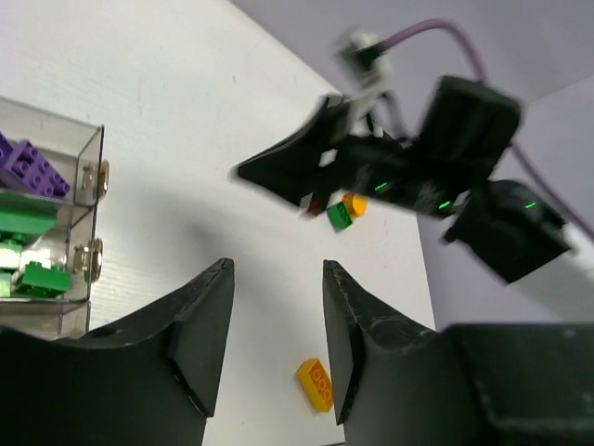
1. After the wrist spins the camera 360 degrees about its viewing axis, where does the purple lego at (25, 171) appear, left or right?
Left
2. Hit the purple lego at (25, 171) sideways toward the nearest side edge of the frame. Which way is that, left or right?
Left
